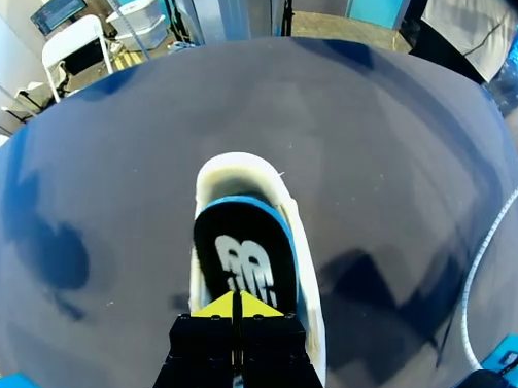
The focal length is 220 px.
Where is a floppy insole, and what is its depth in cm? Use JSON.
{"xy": [243, 241], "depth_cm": 11.8}
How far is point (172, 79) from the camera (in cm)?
28.4
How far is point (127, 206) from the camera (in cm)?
24.1
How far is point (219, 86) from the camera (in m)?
0.269
